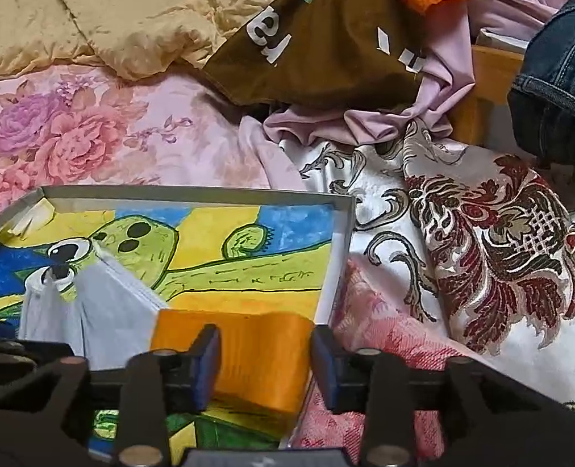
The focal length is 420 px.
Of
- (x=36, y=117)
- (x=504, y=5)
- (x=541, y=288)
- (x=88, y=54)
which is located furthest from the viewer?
(x=88, y=54)

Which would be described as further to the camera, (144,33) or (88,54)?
(88,54)

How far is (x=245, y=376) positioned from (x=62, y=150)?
500 mm

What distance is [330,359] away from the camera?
10.3cm

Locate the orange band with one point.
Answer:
(254, 349)

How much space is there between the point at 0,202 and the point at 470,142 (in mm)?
597

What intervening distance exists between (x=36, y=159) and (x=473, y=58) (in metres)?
0.581

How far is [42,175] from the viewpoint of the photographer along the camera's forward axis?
504mm

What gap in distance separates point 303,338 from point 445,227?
0.460 feet

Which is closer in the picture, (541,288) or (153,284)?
(541,288)

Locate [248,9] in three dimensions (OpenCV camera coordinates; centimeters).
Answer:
(-5.8, -35.1, 59.5)

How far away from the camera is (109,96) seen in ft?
1.961

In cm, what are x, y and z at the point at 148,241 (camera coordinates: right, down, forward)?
(-12.5, 0.7, 36.6)

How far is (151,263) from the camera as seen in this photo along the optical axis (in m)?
0.341

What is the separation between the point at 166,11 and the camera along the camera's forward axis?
0.628 meters

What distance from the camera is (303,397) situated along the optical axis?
0.541 ft

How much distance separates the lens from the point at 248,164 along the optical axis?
466 millimetres

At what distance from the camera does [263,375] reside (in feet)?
0.546
